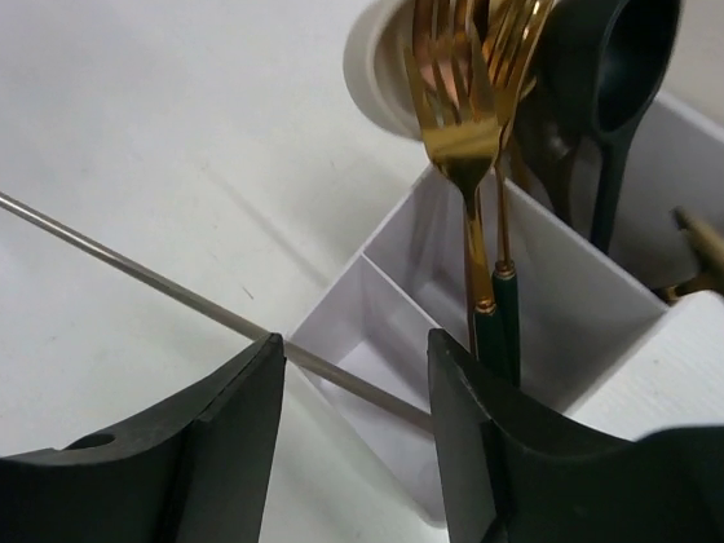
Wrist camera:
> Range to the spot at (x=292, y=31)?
Approximately 38.3 centimeters.
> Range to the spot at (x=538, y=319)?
Approximately 21.9 centimeters.
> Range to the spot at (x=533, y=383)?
Approximately 25.0 centimeters.
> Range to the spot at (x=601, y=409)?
Approximately 15.2 centimeters.
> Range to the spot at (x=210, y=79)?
Approximately 37.0 centimeters.
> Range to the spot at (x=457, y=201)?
Approximately 21.4 centimeters.
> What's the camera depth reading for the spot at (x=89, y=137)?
Approximately 35.6 centimeters.
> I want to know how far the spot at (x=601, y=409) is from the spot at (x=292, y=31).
Approximately 34.3 centimeters.
